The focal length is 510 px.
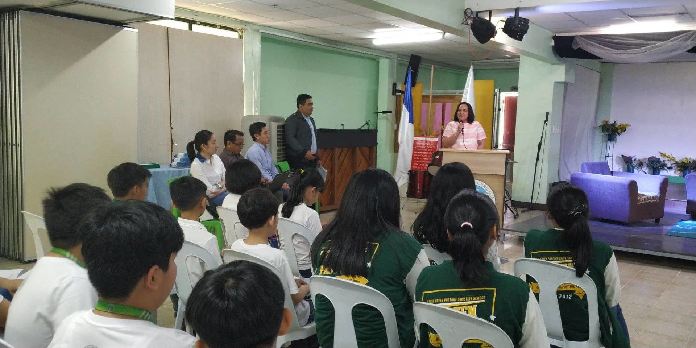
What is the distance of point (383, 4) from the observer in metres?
4.55

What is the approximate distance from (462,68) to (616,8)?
708cm

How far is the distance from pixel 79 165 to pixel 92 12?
4.37 ft

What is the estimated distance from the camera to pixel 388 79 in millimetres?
9805

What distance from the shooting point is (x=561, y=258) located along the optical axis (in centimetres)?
221

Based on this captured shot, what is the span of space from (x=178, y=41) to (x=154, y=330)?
223 inches

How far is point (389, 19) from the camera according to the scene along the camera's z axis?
652 cm

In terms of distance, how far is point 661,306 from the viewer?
3883mm

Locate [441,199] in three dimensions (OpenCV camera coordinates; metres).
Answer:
(0.46, 0.12, 2.52)

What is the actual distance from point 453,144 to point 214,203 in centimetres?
291

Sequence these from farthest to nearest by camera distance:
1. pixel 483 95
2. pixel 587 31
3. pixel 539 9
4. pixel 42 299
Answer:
pixel 483 95 > pixel 587 31 > pixel 539 9 > pixel 42 299

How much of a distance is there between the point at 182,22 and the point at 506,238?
476 centimetres

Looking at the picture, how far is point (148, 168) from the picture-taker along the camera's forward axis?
527 centimetres

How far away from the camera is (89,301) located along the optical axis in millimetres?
1480

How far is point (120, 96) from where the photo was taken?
4.84m

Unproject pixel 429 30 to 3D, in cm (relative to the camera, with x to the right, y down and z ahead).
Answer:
(118, -208, 743)

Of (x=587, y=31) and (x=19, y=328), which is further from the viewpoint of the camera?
(x=587, y=31)

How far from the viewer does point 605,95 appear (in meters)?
9.52

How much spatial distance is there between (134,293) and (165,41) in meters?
5.50

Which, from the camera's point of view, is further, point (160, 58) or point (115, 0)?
point (160, 58)

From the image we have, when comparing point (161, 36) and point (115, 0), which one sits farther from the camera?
point (161, 36)

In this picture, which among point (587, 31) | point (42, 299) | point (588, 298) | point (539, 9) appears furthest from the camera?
point (587, 31)

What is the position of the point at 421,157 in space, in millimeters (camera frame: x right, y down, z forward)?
(1172, -256, 8172)
